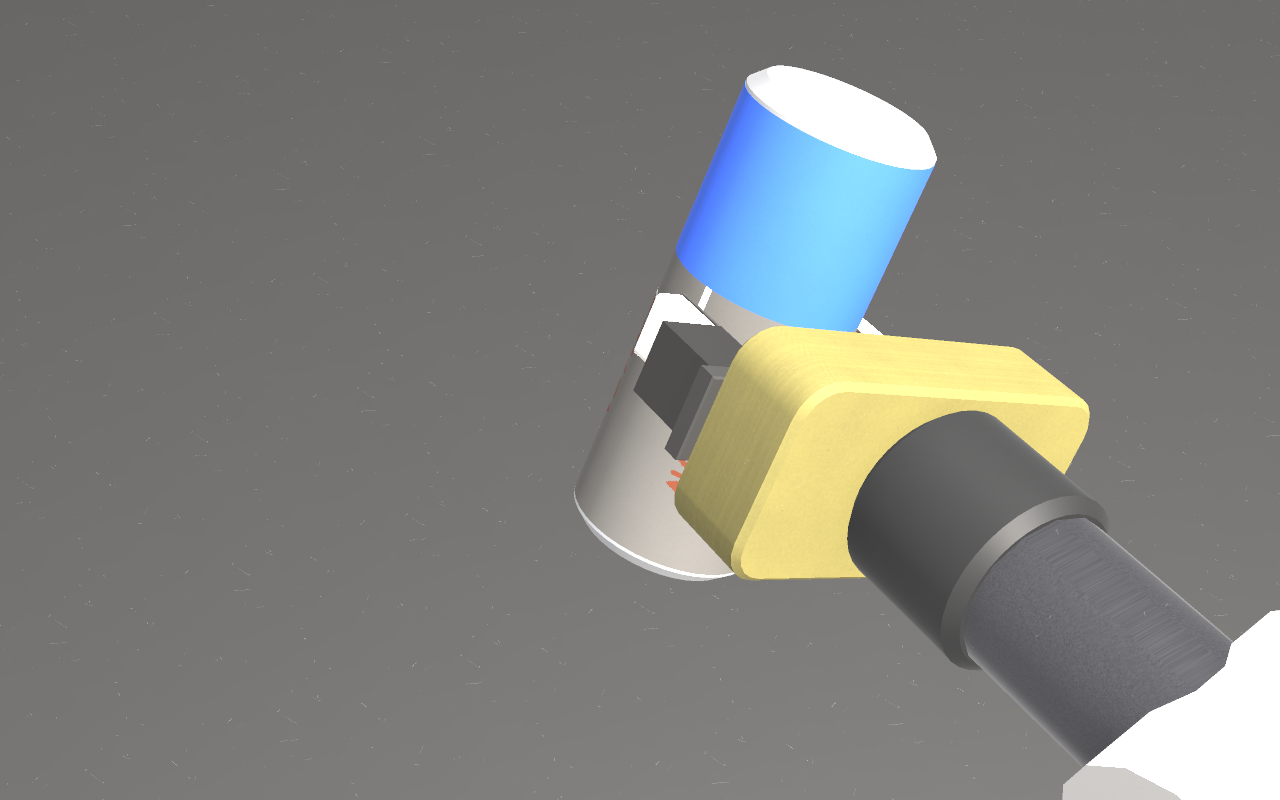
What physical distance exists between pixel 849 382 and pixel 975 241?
5.007 feet

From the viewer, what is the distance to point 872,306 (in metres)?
1.866

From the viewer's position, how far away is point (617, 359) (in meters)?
1.811

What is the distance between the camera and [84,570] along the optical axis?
163.8 cm

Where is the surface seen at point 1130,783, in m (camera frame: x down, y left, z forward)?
(0.074, -0.095, 0.376)

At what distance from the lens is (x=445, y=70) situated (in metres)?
2.069

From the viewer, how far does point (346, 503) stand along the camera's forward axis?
1693 millimetres

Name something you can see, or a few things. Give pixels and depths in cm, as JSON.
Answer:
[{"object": "can", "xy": [756, 266], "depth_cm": 48.8}]

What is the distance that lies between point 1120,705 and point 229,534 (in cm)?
134.7

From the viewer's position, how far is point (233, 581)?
1636mm

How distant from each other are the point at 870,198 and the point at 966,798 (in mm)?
1124

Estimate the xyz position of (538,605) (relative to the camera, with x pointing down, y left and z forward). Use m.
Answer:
(0.173, 0.085, 1.630)

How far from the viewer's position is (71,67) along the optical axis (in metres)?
2.052

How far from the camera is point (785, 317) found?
0.492m

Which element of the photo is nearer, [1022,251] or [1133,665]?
[1133,665]

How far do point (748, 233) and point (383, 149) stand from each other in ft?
5.057

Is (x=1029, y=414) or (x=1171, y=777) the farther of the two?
(x=1029, y=414)

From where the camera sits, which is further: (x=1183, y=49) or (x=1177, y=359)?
(x=1183, y=49)
